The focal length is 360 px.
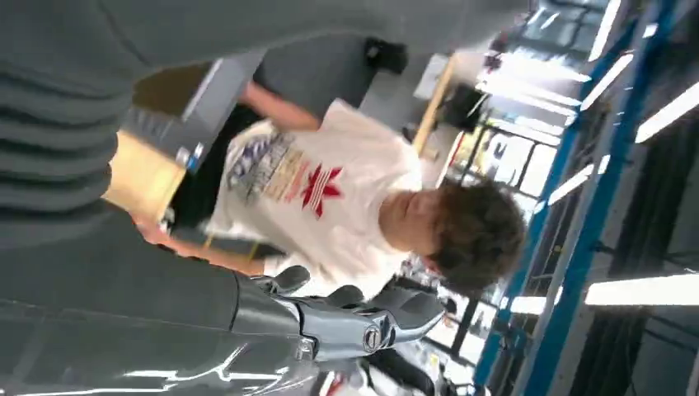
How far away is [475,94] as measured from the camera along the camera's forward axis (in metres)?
2.966

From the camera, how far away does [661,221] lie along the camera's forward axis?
299.6cm

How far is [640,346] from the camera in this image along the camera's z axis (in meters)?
2.886

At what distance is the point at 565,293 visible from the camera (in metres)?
3.761

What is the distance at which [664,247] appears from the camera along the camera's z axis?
9.626 ft

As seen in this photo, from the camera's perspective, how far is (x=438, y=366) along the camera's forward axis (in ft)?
6.060

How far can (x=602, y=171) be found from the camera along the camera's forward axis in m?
4.034

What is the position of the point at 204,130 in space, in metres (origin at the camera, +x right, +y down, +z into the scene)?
(-0.243, -0.117, 0.596)

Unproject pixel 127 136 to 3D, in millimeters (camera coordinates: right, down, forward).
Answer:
(-298, -86, 476)

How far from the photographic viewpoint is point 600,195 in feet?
13.101

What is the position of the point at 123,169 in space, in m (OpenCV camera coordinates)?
(-0.314, -0.043, 0.492)

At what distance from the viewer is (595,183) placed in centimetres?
403.7
